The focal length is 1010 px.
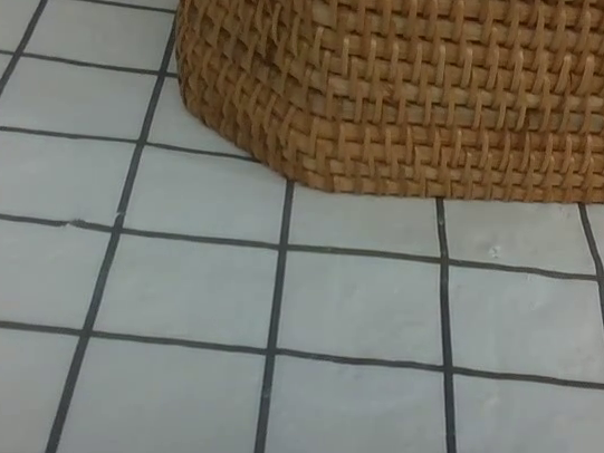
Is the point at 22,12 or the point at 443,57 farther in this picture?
the point at 22,12

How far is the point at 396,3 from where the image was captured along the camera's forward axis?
267 mm

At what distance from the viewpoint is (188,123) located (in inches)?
12.92

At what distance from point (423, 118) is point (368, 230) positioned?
3.7 centimetres

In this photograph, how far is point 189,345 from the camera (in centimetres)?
26.3

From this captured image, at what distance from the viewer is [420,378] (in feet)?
0.860

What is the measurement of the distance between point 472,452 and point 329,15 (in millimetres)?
120

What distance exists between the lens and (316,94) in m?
0.287

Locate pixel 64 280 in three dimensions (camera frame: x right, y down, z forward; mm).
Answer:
(-64, 15, 275)

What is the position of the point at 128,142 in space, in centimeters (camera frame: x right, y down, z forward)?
(-5.4, -2.6, 31.9)

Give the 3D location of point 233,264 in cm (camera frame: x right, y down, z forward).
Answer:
(-1.9, 1.1, 28.5)

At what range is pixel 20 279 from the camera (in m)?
0.273

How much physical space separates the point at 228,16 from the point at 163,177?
0.172 feet

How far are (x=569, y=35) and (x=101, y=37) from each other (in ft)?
0.544

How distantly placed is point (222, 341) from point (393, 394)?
0.153ft

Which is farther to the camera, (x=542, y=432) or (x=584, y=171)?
(x=584, y=171)

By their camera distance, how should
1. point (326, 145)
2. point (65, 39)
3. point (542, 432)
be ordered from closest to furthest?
point (542, 432) < point (326, 145) < point (65, 39)

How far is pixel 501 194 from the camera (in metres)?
0.314

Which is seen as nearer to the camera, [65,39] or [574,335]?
[574,335]

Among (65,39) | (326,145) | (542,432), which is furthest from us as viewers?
(65,39)

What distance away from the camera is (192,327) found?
0.267 metres

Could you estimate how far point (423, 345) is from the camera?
0.270 m

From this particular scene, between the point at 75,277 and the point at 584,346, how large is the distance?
0.462 feet
